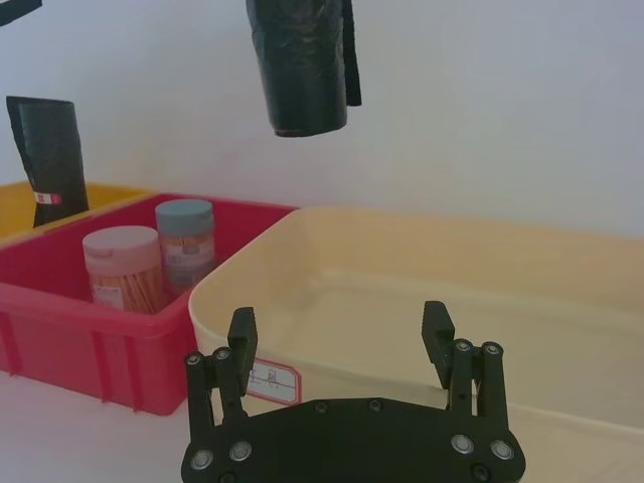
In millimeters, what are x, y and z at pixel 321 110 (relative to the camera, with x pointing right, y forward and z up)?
(-1, 192, 64)

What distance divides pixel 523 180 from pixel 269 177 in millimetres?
266

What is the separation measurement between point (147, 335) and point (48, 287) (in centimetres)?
18.1

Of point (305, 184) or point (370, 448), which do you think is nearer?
point (370, 448)

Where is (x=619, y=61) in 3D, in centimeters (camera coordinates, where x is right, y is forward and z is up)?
(24.3, 32.3, 14.8)

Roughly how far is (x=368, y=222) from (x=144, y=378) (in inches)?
9.53

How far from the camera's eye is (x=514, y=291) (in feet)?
1.196

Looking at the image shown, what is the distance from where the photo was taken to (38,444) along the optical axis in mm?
214

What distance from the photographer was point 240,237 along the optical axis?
1.424ft

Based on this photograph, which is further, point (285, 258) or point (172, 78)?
point (172, 78)

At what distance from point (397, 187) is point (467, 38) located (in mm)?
149

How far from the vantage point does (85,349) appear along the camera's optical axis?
0.739 feet

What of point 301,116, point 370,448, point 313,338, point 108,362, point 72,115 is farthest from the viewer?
point 72,115

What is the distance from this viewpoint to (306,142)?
0.429 meters

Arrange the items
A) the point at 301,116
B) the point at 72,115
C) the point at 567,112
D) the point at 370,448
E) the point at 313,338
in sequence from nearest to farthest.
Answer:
1. the point at 370,448
2. the point at 301,116
3. the point at 313,338
4. the point at 567,112
5. the point at 72,115

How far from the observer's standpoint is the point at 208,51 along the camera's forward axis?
428 mm

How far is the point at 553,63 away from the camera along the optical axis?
0.340 m

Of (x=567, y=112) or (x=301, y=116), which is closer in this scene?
(x=301, y=116)

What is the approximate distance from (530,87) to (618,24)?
0.072 meters

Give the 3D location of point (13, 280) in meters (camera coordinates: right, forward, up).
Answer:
(-0.234, 0.295, -0.029)

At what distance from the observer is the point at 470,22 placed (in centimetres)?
34.8

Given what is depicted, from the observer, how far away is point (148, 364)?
0.218m

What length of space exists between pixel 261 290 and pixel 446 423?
0.219 meters
